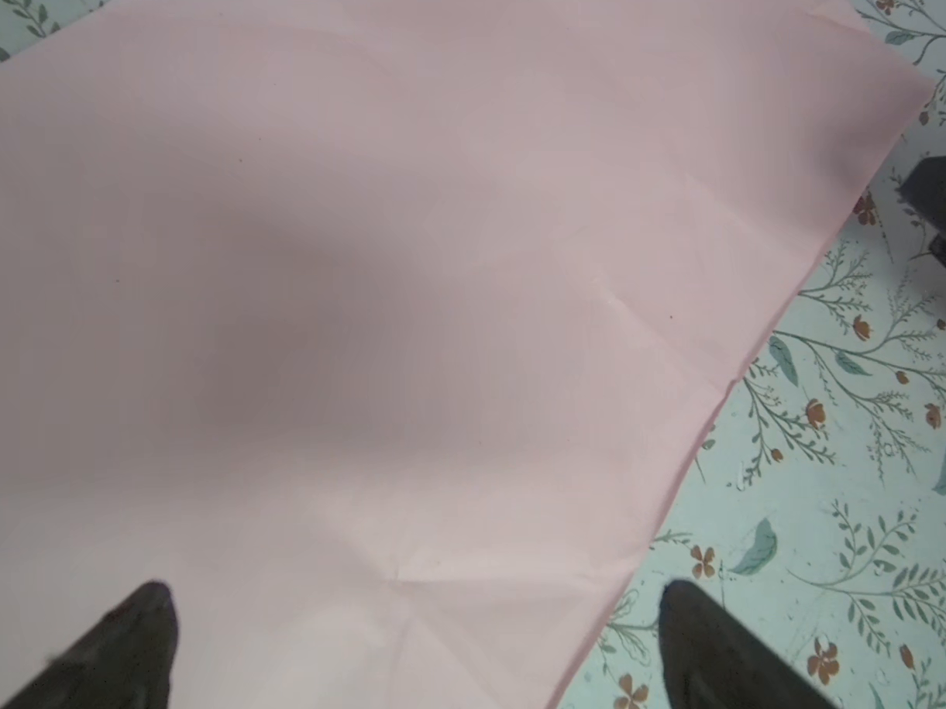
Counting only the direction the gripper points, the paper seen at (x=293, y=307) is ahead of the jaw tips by 4 in.
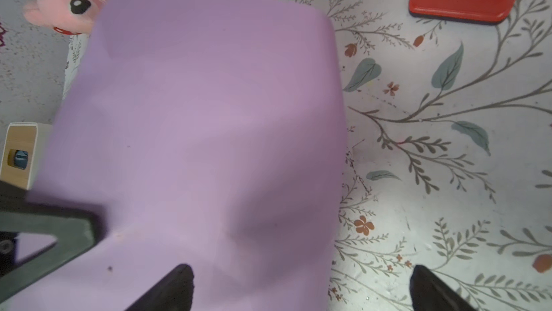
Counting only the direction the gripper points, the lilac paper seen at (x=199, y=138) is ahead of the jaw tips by 2 in.
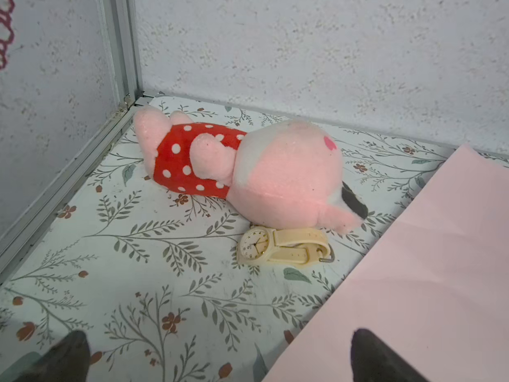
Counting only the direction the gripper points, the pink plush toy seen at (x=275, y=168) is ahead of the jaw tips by 5 in.
